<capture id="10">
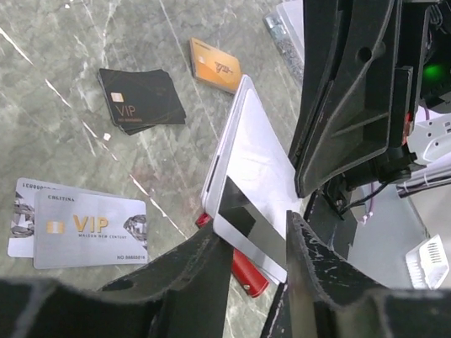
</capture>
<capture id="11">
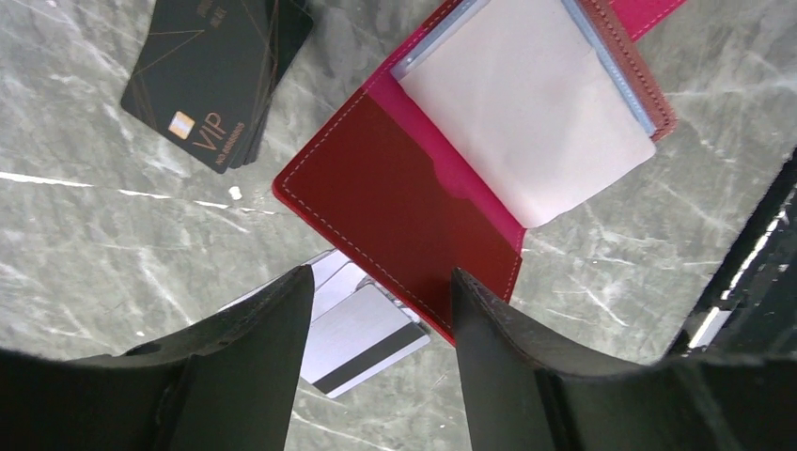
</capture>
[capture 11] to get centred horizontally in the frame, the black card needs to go right.
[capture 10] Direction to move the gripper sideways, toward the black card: left.
